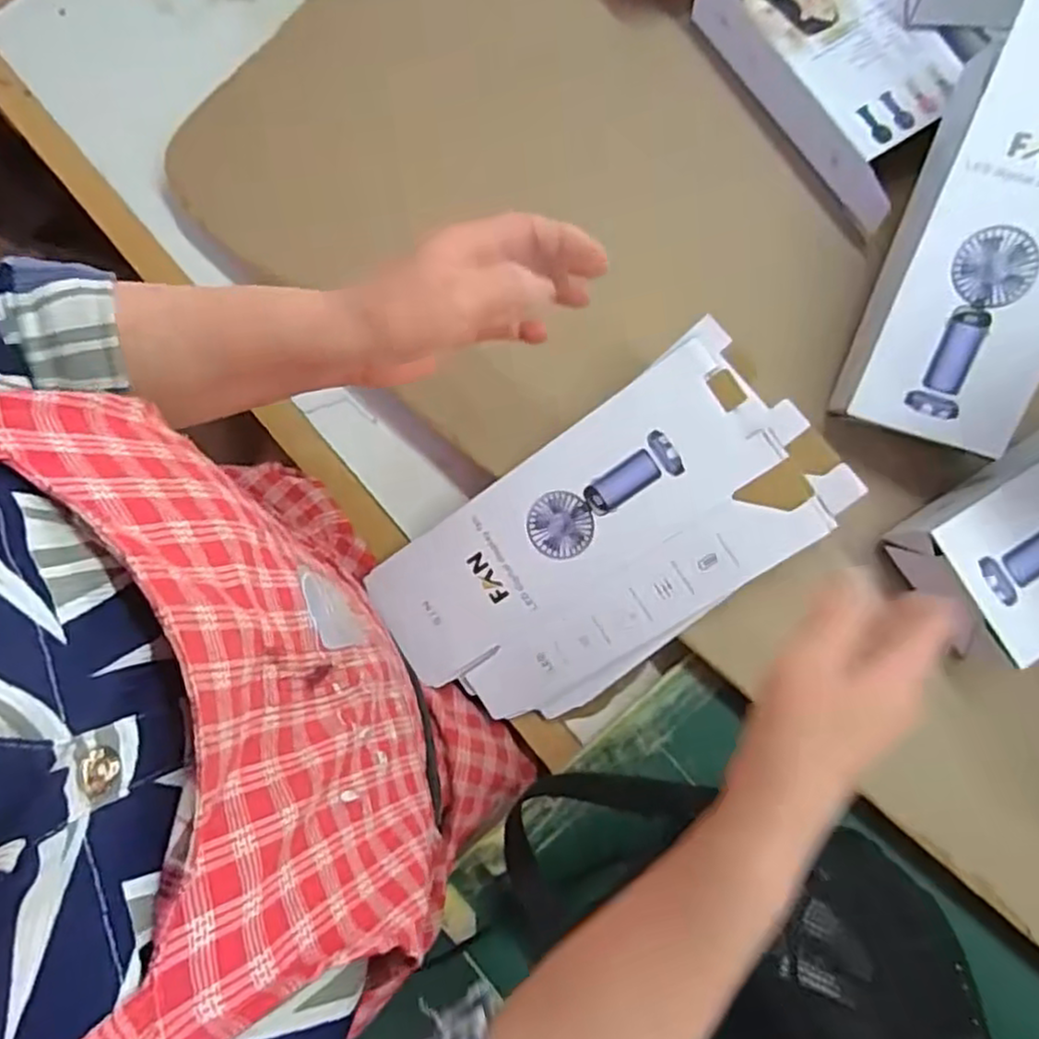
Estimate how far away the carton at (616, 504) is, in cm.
48.0
